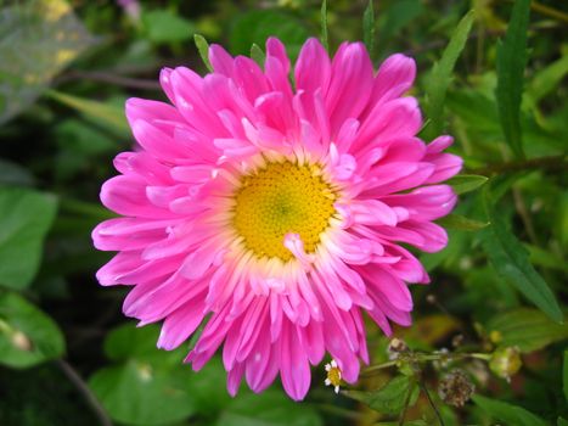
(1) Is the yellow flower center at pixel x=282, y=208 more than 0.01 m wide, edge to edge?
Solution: Yes
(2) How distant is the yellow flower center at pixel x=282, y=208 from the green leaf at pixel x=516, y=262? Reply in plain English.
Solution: roughly 0.054 m
